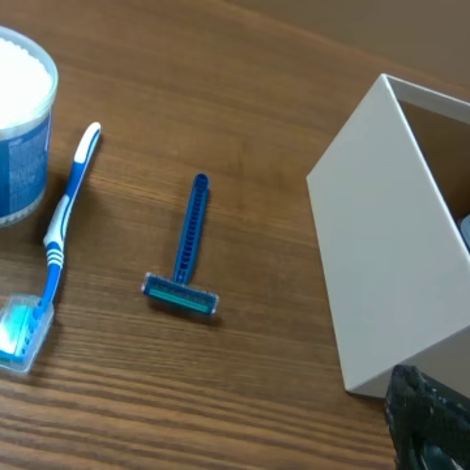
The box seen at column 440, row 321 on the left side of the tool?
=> no
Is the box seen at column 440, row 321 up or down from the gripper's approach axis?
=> down
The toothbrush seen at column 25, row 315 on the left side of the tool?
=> yes
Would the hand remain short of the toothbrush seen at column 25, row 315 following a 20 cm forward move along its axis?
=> no
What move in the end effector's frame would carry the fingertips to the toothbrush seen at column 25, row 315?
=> left: 0.077 m / down: 0.052 m / forward: 0.096 m
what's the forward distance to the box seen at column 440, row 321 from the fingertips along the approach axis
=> 0.090 m
